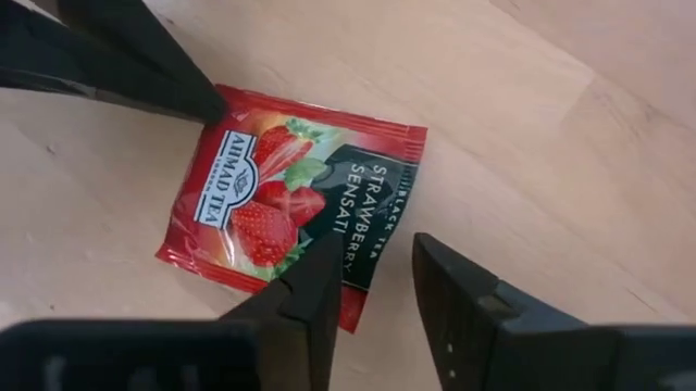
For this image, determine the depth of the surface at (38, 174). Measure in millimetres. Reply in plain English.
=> I'd say 132 mm.
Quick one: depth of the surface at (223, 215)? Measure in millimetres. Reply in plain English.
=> The camera is 115 mm from the surface at (223, 215).
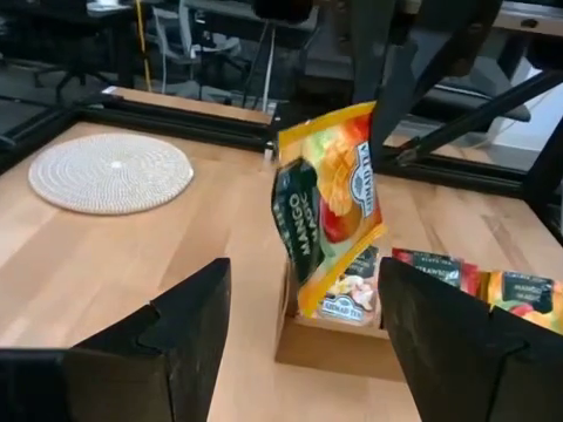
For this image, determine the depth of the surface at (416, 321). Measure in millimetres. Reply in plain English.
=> I'd say 81 mm.
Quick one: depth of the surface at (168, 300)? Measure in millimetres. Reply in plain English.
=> The camera is 75 mm from the surface at (168, 300).
